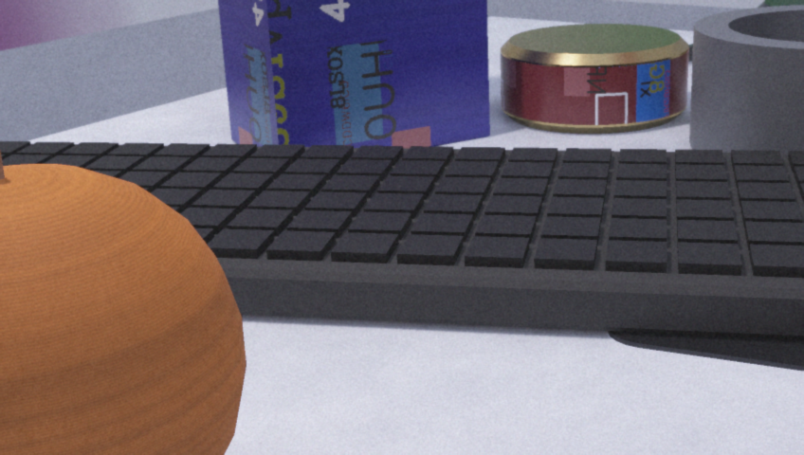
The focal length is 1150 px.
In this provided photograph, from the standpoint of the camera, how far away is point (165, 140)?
0.52 meters

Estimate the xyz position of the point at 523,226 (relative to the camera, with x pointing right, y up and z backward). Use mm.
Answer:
(36, 0, -335)

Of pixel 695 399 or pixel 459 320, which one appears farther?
pixel 459 320

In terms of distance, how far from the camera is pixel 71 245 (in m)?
0.19

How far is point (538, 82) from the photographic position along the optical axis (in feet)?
1.63

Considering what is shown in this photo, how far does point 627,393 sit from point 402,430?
0.181 feet

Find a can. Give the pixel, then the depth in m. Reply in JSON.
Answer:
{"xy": [594, 78], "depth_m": 0.486}

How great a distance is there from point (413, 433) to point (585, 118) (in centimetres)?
26.2

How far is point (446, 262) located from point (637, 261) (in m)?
0.05

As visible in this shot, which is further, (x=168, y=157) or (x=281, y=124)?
(x=281, y=124)

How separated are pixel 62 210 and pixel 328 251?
0.14 metres

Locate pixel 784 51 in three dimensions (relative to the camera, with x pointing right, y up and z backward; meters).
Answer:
(0.136, 0.063, -0.408)

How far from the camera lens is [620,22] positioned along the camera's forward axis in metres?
4.89

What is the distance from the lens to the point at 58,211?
0.19 meters

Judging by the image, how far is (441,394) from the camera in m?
0.28

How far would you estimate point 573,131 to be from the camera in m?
0.50

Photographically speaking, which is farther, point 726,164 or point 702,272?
point 726,164

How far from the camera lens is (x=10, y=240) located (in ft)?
0.61
